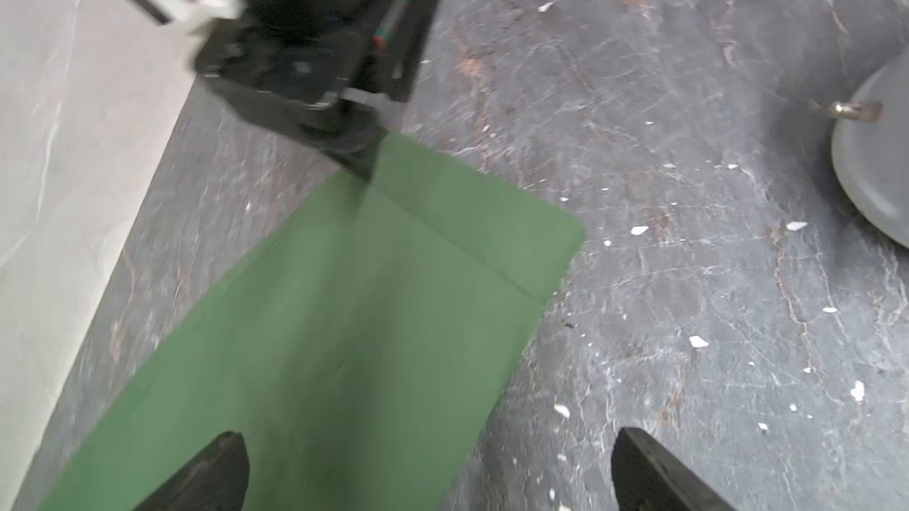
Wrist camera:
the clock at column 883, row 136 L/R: Right
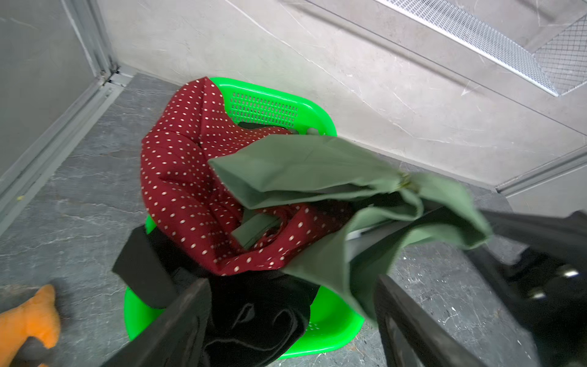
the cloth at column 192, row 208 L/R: Left
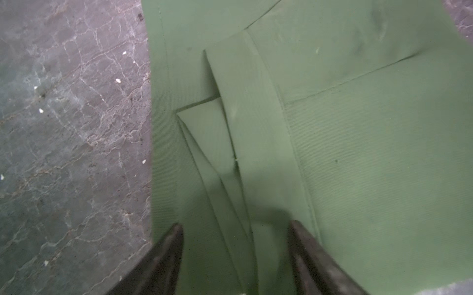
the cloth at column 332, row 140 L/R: Right
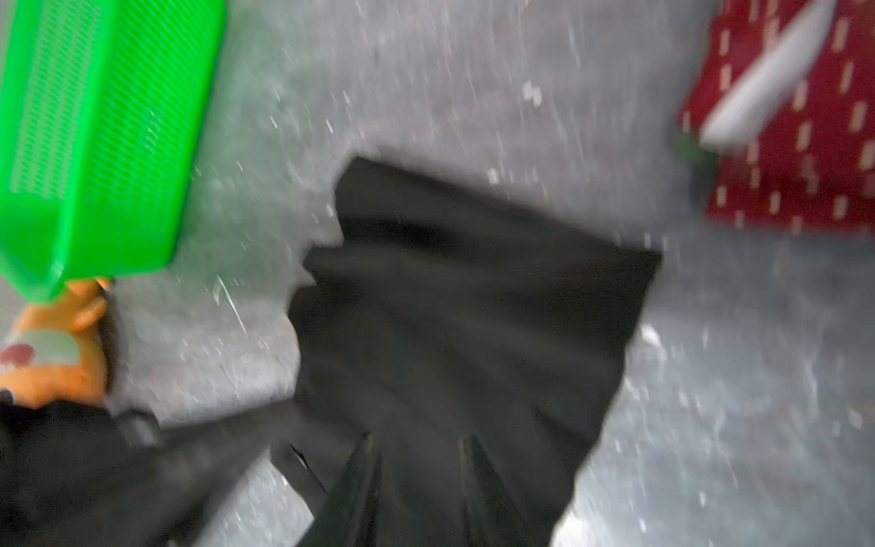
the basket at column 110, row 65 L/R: Left
